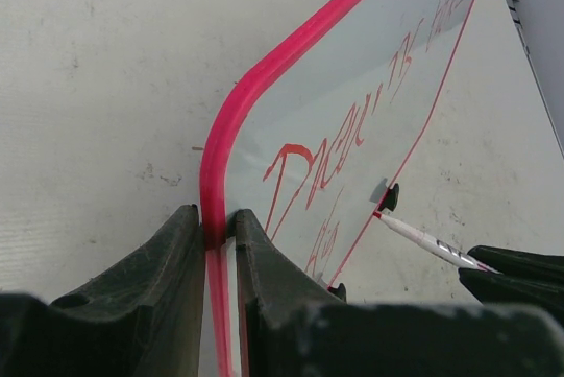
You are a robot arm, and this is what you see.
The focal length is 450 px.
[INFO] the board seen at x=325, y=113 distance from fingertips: 6 cm
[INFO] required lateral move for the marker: right
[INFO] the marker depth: 29 cm
